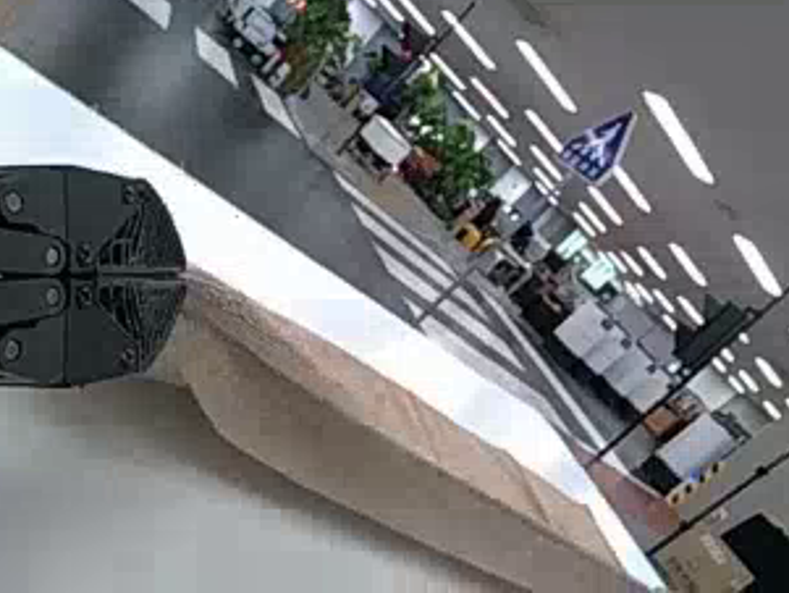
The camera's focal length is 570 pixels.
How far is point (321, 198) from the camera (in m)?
5.23
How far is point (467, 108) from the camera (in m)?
7.92
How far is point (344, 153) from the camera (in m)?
7.86
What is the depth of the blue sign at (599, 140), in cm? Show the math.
Actual size ≈ 42.4 cm
Opposite edges: (578, 172), (615, 118)
Size in the image = √((615 − 578)² + (172 − 118)²) = 65 px
Depth = focal length × actual size ÷ size in the image = 570 × 42.4 ÷ 65 = 371.8 cm
